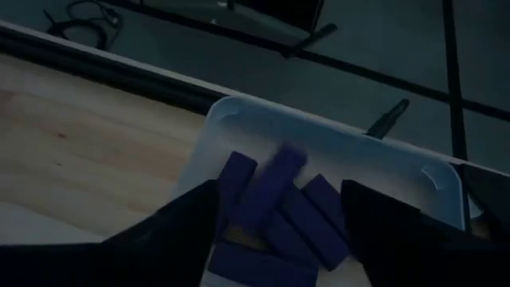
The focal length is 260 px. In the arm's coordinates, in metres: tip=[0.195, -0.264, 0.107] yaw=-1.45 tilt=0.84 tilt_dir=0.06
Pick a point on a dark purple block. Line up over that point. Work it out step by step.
Dark purple block: pixel (260, 198)
Where the gripper would land: (264, 224)
Error right in the picture ~ -0.003 m
Error up in the picture ~ 0.017 m
Picture right, in the arm's axes = (cos(yaw), sin(yaw)) = (cos(-1.45), sin(-1.45)) = (0.121, -0.993)
Picture up, in the arm's axes = (-sin(yaw), cos(yaw)) = (0.993, 0.121)
Move = error right * picture right + error up * picture up = -0.003 * (0.121, -0.993) + 0.017 * (0.993, 0.121) = (0.017, 0.005) m
Goal = tip + move = (0.195, -0.264) + (0.017, 0.005) = (0.212, -0.259) m
Length of the move = sqrt(0.017**2 + 0.005**2) = 0.018 m
Already lined up (within 0.02 m)? 0.018 < 0.02, so yes
